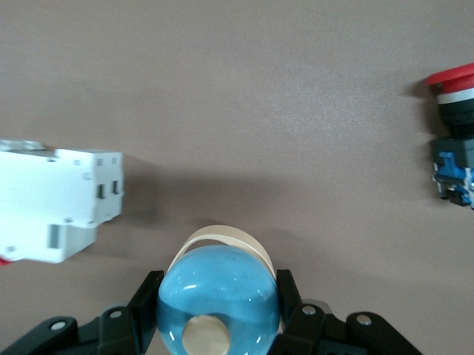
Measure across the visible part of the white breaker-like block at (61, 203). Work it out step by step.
Physical size: about 6.5 cm
Edge pixels: (61, 149), (61, 260)
Apparent size = 260 - 149 = 111 px
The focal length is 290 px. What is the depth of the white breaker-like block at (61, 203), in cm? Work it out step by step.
Distance = focal length * physical size / apparent size = 290 * 6.5 / 111 = 17.0 cm
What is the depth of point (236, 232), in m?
0.15
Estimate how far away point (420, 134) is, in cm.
17.6
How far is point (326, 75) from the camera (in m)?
0.17
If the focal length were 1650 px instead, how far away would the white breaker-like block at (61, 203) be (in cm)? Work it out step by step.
Distance = focal length * physical size / apparent size = 1650 * 6.5 / 111 = 96.6 cm
